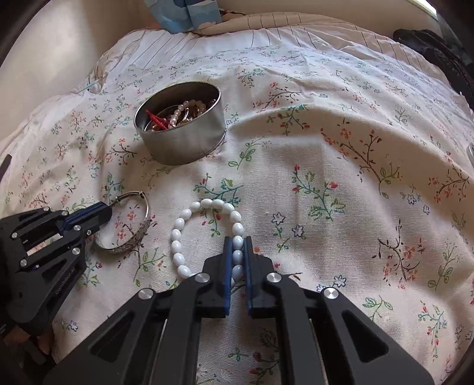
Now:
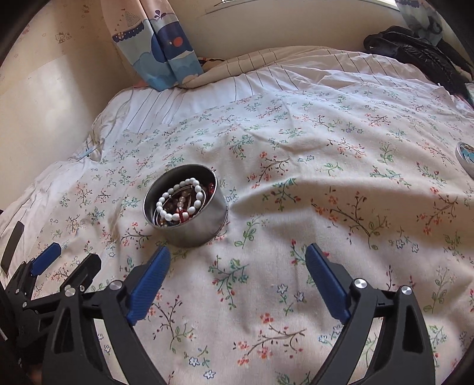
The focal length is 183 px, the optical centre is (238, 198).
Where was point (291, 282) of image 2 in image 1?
[290, 212]
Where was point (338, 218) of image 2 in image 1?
[349, 153]
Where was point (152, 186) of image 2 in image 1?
[148, 100]
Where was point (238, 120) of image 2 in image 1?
[251, 60]
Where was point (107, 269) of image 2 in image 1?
[85, 188]
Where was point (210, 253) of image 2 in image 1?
[199, 170]
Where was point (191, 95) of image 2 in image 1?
[205, 40]
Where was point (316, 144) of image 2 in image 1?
[331, 86]
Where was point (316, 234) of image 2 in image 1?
[324, 161]
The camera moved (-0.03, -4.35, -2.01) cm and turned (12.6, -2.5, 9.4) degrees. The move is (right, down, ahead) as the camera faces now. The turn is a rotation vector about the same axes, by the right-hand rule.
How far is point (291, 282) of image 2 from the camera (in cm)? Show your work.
Same point in image 1: (290, 212)
Lens distortion: too large to triangulate
Estimated depth ≈ 14.2 cm
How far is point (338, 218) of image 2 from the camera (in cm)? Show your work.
Same point in image 1: (349, 153)
Lens distortion: too large to triangulate
Estimated depth ≈ 15.6 cm
